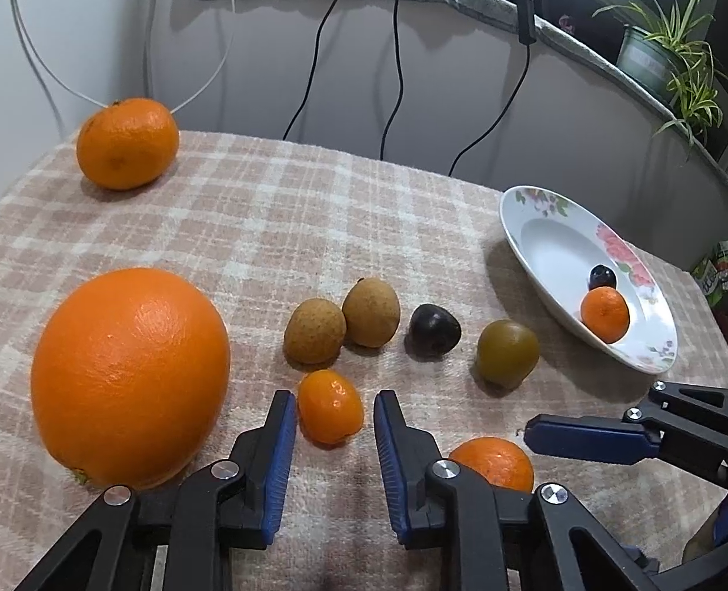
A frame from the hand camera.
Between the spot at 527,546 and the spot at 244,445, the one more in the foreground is the spot at 527,546.
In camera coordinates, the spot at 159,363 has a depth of 8.2 centimetres.
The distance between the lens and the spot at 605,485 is 14.1 centimetres.
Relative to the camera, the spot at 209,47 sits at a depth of 34.1 centimetres.
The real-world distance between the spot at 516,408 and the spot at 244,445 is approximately 13.4 centimetres.
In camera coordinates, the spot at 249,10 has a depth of 31.1 centimetres.
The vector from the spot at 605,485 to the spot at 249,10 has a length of 53.5 centimetres.
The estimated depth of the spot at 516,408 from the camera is 16.5 centimetres.
